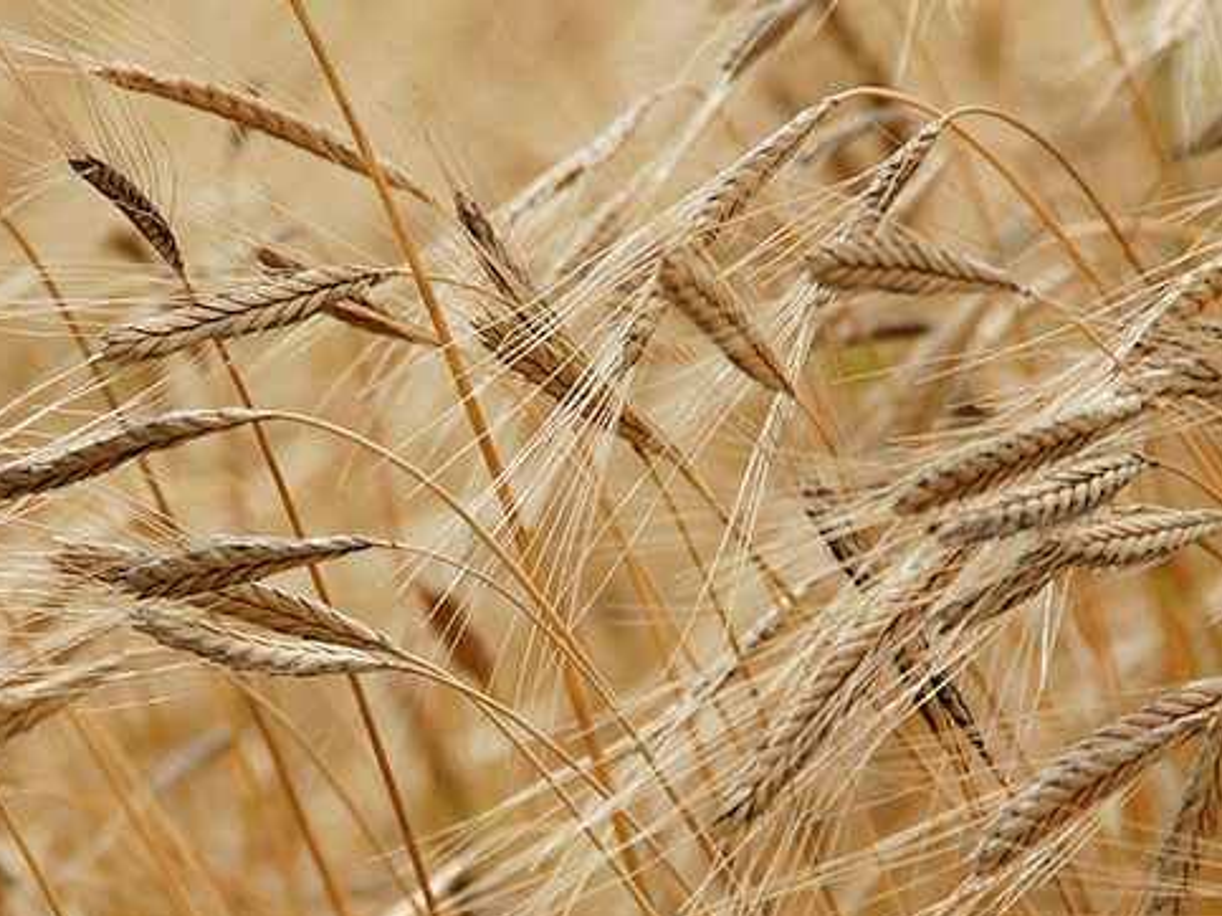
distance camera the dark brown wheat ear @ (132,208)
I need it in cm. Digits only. 57.2
